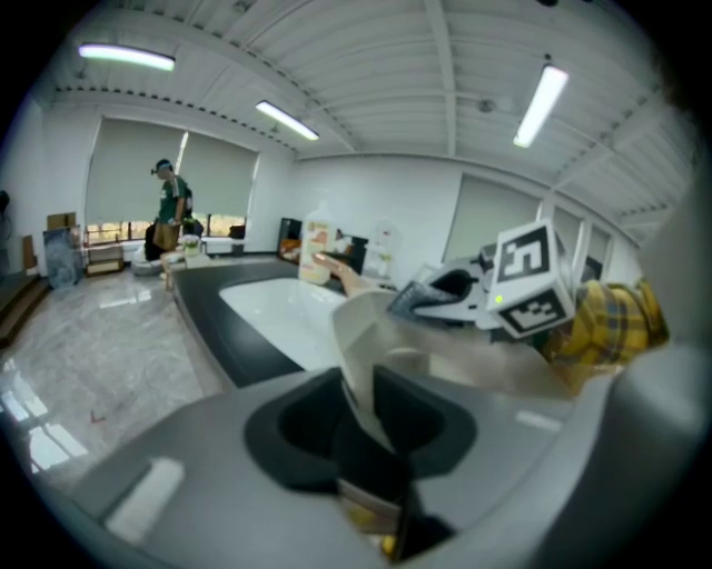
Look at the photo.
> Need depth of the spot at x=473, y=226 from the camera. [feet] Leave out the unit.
8.2
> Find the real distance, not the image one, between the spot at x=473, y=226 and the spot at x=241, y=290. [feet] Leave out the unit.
10.8
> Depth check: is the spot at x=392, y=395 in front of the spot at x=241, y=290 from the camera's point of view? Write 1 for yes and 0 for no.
1
